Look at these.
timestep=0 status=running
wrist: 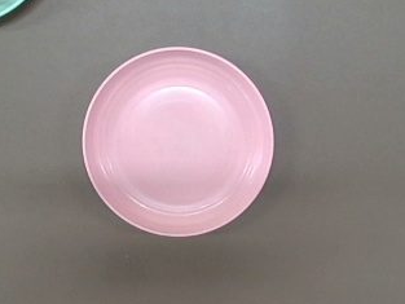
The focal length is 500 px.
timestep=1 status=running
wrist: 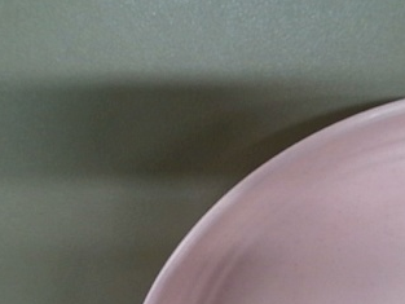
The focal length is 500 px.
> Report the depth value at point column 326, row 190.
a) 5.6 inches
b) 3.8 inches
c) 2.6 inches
a
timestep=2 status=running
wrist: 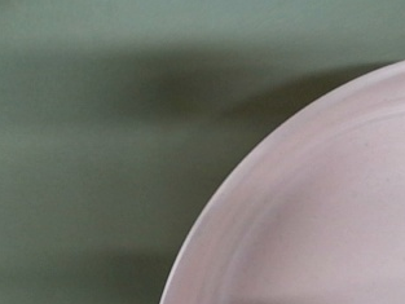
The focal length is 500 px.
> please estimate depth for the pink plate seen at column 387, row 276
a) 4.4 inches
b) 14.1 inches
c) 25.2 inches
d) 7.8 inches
d
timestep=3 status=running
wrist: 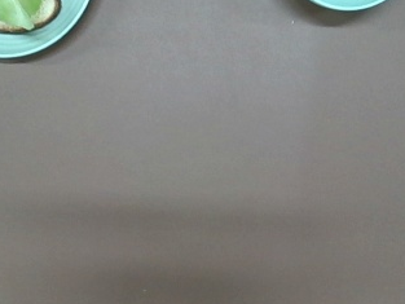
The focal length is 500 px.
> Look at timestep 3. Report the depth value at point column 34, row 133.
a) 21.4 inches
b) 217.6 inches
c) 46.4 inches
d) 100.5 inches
a
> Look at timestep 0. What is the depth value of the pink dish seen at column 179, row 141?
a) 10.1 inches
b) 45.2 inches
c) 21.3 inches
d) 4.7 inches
c
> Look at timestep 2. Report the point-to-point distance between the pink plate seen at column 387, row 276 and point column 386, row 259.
0.3 inches
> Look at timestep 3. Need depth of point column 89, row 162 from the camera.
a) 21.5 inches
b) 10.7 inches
a
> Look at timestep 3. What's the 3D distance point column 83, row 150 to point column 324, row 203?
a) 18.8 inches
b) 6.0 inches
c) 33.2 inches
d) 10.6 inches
d
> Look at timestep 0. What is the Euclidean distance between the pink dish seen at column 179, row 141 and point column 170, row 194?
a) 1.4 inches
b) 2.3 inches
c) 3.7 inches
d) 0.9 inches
b
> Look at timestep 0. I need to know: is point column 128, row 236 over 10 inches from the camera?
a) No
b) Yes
b
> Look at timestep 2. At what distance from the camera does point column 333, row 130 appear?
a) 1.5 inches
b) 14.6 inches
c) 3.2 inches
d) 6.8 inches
d
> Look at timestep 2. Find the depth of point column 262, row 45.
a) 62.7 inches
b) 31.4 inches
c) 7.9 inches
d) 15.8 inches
c
